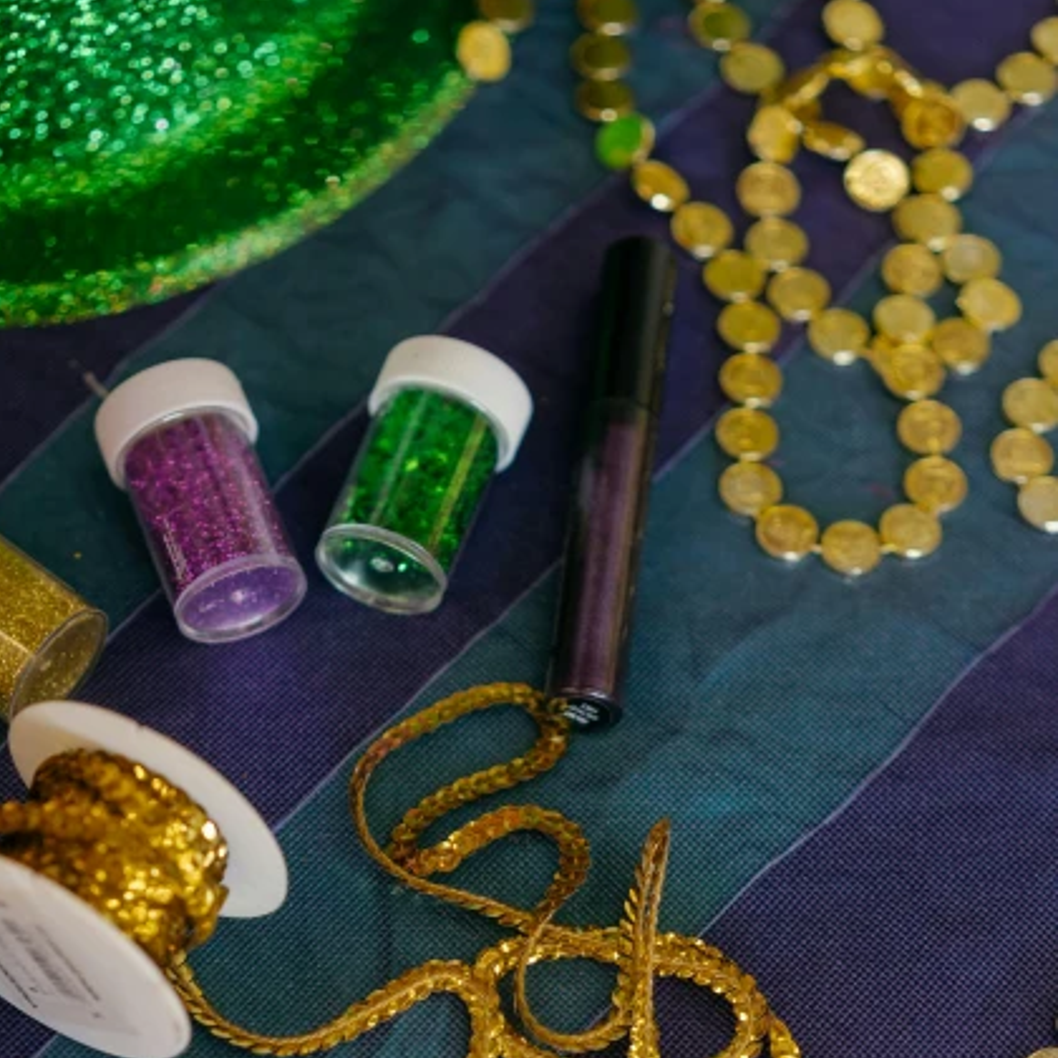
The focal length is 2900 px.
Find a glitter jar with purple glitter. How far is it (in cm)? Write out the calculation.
Location: (202, 497)
Edge pixels: (152, 369), (253, 633)
Size in the image = √((253 − 152)² + (633 − 369)²) = 283 px
Actual size ≈ 5.1 cm
Depth = focal length × actual size ÷ size in the image = 2900 × 5.1 ÷ 283 = 52.3 cm
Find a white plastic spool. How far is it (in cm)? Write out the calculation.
Location: (64, 925)
Edge pixels: (3, 996), (200, 759)
Size in the image = √((200 − 3)² + (996 − 759)²) = 308 px
Actual size ≈ 4.9 cm
Depth = focal length × actual size ÷ size in the image = 2900 × 4.9 ÷ 308 = 46.1 cm
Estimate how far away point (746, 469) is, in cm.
55.1
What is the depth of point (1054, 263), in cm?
57.9
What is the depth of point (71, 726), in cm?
46.3
